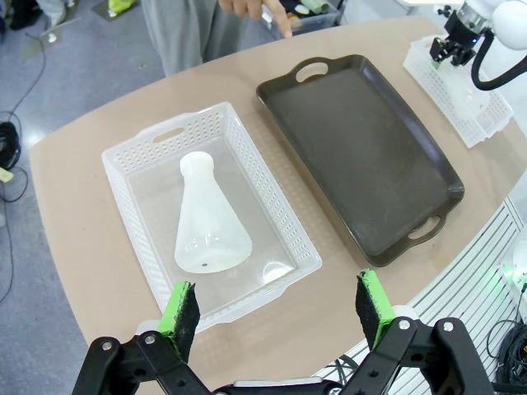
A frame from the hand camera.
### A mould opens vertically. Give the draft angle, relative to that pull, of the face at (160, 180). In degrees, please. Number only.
89

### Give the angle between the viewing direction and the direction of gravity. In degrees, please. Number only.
21

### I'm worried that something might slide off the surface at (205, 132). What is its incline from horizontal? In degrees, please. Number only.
83

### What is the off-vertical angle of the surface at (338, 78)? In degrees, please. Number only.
88

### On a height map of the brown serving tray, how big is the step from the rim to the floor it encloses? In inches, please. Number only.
1.0

